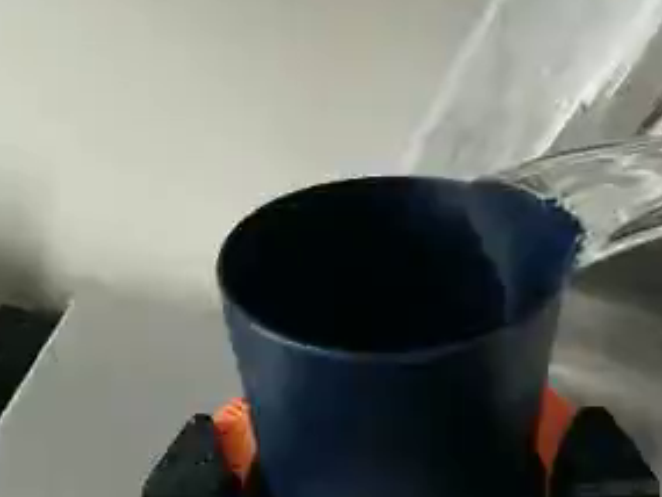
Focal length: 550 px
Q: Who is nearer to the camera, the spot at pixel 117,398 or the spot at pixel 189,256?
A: the spot at pixel 117,398
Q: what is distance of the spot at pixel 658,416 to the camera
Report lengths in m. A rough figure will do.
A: around 0.33 m
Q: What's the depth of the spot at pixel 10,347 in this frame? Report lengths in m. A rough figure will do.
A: around 0.53 m
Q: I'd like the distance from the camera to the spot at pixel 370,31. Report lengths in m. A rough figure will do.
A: around 0.42 m
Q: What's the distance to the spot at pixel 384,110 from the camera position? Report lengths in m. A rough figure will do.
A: around 0.46 m
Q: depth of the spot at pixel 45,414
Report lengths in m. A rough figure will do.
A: around 0.46 m
